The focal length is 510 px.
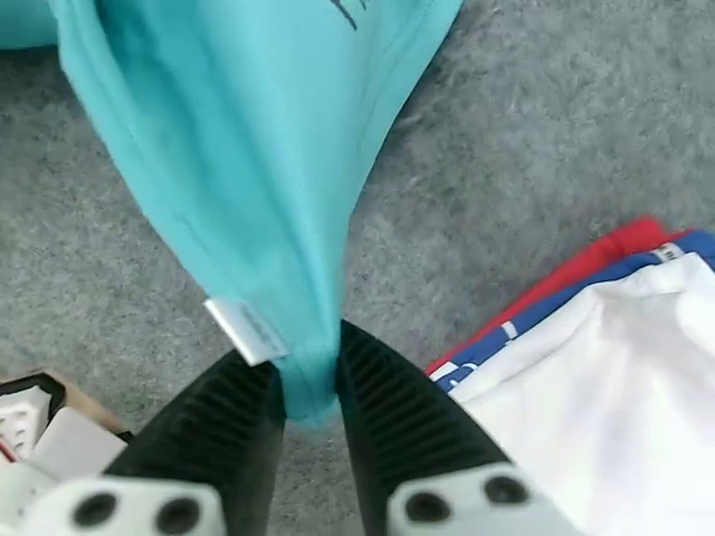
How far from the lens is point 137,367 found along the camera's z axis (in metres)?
0.265

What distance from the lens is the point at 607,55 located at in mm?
258

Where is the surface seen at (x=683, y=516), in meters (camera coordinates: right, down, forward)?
(0.172, 0.132, 0.262)

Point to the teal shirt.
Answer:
(256,146)

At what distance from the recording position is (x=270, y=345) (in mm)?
117

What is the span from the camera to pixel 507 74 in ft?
0.828

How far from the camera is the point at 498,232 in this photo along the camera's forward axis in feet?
0.903

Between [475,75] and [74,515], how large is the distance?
24.1 centimetres

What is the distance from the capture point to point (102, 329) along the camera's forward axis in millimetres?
257

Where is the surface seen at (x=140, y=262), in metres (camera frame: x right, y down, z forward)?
(-0.104, 0.000, 0.250)

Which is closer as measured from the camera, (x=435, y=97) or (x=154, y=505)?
(x=154, y=505)

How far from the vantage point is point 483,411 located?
0.256 meters

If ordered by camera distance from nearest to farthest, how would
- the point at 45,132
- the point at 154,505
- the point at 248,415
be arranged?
the point at 154,505 < the point at 248,415 < the point at 45,132

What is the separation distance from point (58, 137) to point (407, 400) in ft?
0.682

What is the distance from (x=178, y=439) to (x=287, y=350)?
1.39 inches

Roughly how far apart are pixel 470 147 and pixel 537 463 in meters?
0.162

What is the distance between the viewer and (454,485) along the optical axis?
0.255 feet

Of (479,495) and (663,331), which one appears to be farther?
(663,331)
